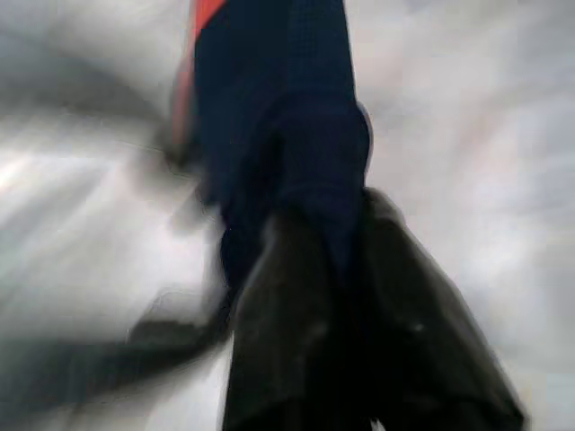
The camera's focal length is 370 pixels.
Question: The point at <476, 190> vs the point at <310, 213>: is the first one farther from the camera? True or false?
Answer: true

Question: Range to the point at <528, 28> in millimetres?
Answer: 891 mm

Question: Quick sanity check: the point at <550, 66> more than 650 mm out from the camera? True or false?
Answer: true

Question: 40 mm: is the point at <313, 239> farther than that from the camera? True or false?
Answer: true

Question: At what distance from the camera does the point at <517, 33> appear in millimetres?
Answer: 893 mm

Question: i need the depth for the point at <318, 219>
Report lengths in millimetres.
Answer: 76 mm

